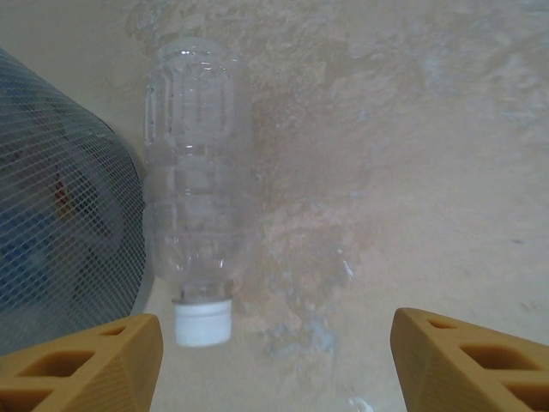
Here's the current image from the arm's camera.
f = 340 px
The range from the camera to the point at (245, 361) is 20.5 cm.
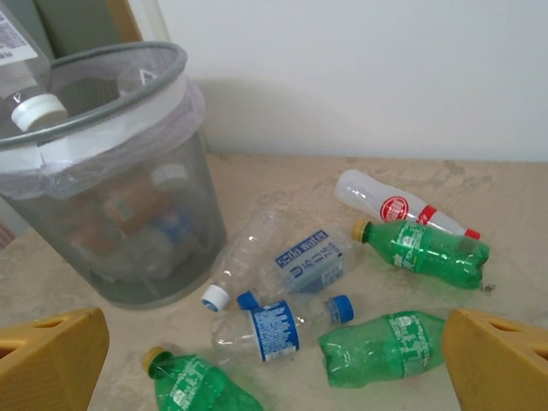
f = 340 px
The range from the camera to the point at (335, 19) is 52.6 cm.
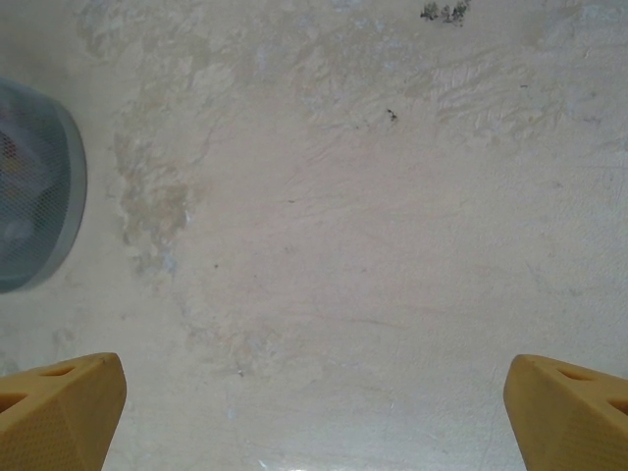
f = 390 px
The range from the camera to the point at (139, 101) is 35.3 cm.
